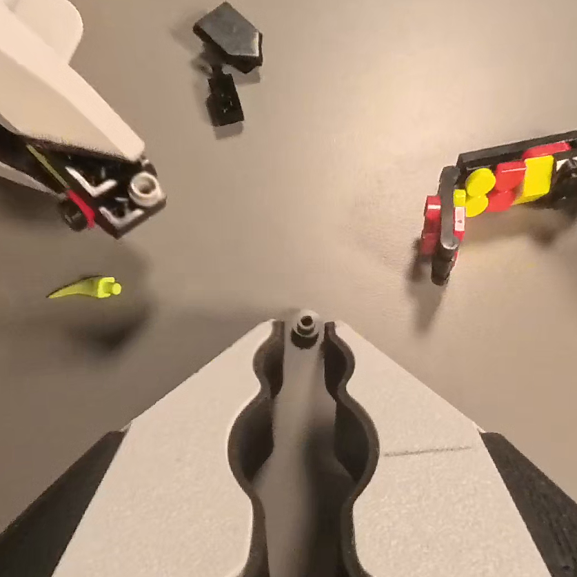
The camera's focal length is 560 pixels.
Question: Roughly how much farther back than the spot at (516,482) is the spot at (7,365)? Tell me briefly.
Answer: It's 74 mm farther away.

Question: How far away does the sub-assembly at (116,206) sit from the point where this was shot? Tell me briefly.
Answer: Close to 142 mm.

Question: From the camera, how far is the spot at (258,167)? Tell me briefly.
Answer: It's about 180 mm away.

